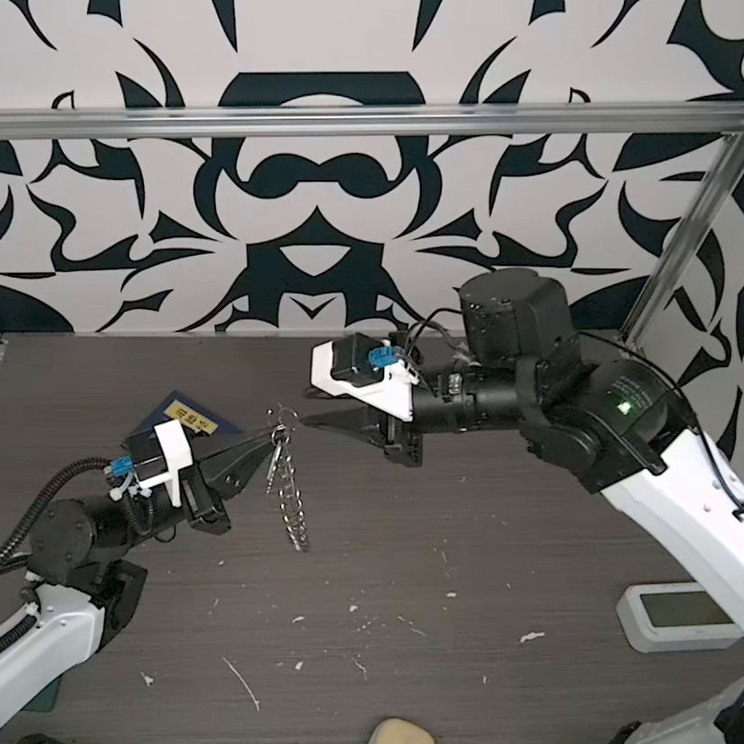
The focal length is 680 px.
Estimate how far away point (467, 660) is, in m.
0.87
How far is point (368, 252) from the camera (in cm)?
113.4
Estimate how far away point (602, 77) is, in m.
0.92
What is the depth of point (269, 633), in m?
0.90
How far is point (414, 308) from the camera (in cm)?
123.9
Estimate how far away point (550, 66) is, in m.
0.91
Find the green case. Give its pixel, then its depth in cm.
(44, 702), 82.6 cm
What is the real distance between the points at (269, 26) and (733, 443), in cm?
88.7
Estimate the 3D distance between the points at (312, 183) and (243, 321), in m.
0.30
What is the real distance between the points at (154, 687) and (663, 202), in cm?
103.7
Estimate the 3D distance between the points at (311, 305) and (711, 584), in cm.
86.4
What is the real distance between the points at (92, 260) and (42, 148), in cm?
20.4
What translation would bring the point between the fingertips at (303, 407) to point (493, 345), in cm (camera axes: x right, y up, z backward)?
13.1, 4.5, 12.4
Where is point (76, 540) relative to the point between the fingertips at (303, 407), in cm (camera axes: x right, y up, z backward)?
-18.3, -10.6, 5.7
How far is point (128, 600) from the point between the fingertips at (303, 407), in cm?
24.0
